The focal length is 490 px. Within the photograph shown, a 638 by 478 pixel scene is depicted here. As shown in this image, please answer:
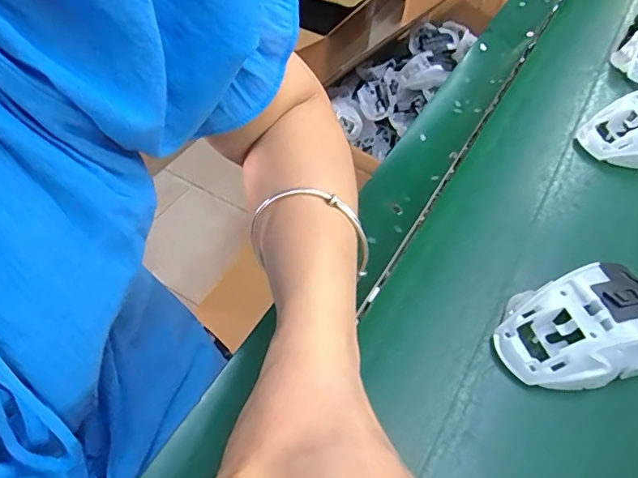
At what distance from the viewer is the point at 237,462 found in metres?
0.15

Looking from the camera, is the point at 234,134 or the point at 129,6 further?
the point at 234,134

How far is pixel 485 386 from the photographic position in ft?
0.96

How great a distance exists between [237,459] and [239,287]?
2.801ft

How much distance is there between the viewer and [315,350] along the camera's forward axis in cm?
18.4

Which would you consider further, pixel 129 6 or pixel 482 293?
pixel 482 293

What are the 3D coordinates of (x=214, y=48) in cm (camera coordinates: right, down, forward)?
(-4.7, -8.5, 21.7)

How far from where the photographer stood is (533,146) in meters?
0.43

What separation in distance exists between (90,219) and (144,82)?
61 millimetres

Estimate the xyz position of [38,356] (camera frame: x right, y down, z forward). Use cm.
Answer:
(-11.7, 4.9, 20.2)

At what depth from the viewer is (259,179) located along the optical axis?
29.5 centimetres

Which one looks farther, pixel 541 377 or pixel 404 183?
pixel 404 183

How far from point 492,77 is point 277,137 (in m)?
0.28

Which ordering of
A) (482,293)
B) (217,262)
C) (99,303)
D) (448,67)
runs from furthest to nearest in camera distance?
(217,262) → (448,67) → (482,293) → (99,303)

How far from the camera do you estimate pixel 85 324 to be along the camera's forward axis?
0.692 ft

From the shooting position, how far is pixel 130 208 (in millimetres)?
219

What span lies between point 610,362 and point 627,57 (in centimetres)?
36.0

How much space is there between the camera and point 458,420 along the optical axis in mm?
277

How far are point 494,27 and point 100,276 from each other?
496 millimetres

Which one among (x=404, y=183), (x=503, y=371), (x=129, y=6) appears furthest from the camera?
(x=404, y=183)

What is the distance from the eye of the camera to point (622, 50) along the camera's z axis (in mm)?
506

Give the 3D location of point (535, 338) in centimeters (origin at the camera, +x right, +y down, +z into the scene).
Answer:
(13.2, 6.1, 29.9)

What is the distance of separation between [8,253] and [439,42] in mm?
930
